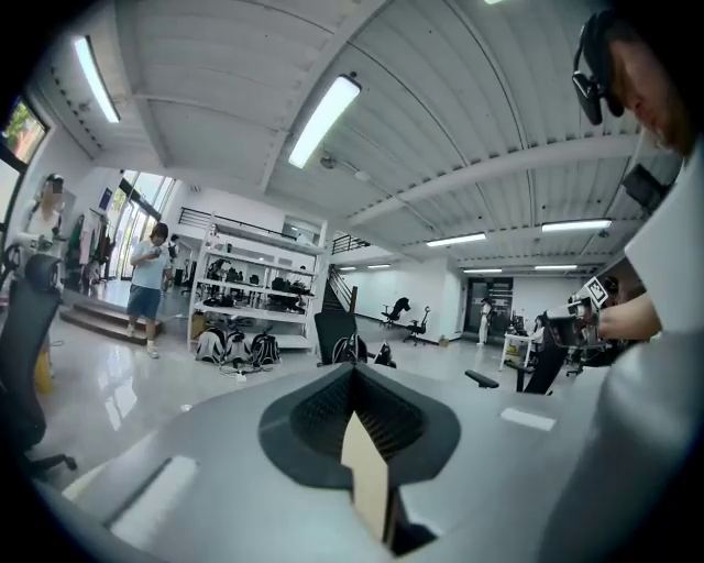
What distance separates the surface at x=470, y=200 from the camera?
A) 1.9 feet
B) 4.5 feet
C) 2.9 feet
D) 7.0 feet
D
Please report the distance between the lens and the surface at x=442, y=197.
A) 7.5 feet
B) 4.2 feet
A
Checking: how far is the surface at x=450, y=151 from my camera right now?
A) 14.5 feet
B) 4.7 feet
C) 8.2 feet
B
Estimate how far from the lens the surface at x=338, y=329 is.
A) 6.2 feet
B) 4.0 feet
B
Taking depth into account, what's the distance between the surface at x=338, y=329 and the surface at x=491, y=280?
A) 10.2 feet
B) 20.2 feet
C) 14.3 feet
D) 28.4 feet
B
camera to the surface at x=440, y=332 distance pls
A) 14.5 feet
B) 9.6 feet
A
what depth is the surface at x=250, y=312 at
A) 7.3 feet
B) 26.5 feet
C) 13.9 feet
A
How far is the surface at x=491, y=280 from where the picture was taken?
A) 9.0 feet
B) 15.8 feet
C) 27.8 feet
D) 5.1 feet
B
